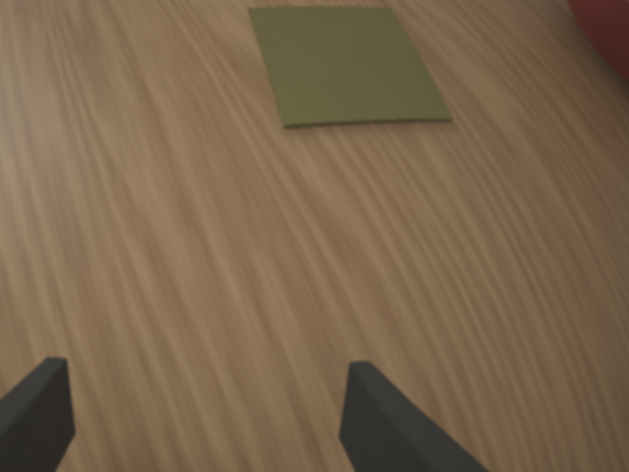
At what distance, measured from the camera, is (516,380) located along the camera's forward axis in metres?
0.13

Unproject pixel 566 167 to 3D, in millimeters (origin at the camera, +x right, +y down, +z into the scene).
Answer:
(120, -32, 181)

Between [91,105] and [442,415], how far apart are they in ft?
0.55

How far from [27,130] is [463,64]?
0.20m

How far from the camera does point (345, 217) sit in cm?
14.6

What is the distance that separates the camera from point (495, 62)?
0.20m

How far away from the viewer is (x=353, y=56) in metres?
0.18

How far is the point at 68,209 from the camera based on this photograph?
0.419 ft

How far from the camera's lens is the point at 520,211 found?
0.537 feet

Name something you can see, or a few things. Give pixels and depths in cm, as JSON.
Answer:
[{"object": "tile", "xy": [343, 67], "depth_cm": 17.3}, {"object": "bowl", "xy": [616, 27], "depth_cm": 19.3}]

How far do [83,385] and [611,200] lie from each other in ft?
0.77

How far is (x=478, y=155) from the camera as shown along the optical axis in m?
0.17

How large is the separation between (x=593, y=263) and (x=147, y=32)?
216 millimetres

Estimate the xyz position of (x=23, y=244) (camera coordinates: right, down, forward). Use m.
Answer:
(-0.095, 0.002, 0.120)

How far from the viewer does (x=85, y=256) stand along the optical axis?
12.3 cm
